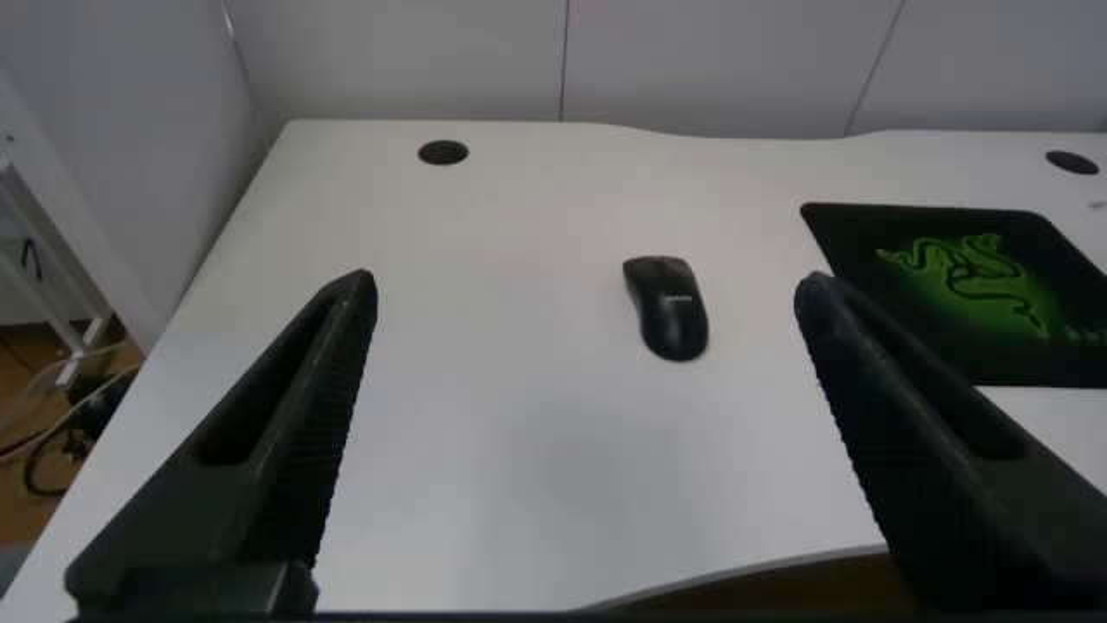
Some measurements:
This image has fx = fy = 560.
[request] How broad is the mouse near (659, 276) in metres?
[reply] ~0.051 m.
